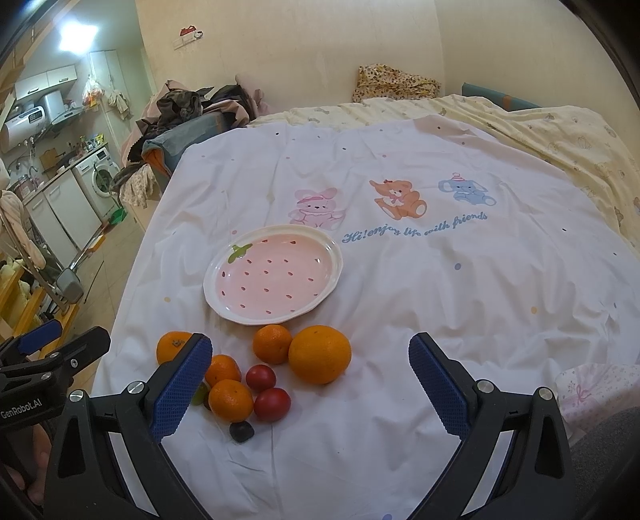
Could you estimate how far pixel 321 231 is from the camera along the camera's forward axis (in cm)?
38.4

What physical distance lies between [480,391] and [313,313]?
0.792 feet

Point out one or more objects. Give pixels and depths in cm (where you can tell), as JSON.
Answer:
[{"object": "yellow quilt", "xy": [560, 132]}, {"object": "empty pink strawberry-pattern plate", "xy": [274, 274], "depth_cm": 36.2}]

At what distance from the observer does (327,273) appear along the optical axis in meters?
0.336

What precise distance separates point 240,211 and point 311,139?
1.369 feet

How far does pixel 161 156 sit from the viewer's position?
479mm

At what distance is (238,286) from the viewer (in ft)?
1.152

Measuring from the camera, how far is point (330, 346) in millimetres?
223

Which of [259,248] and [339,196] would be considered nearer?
[259,248]

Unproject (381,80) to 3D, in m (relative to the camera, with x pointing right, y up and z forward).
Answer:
(0.466, 1.214, 1.220)

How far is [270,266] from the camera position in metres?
0.377

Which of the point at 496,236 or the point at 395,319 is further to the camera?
the point at 496,236

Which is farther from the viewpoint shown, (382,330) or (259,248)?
(259,248)

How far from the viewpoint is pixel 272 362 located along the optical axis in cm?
24.6

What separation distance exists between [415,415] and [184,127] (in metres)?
0.810

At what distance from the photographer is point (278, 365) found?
252mm

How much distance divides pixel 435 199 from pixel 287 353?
1.236 ft

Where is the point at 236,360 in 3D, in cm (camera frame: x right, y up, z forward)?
(-8.5, -10.9, 26.1)
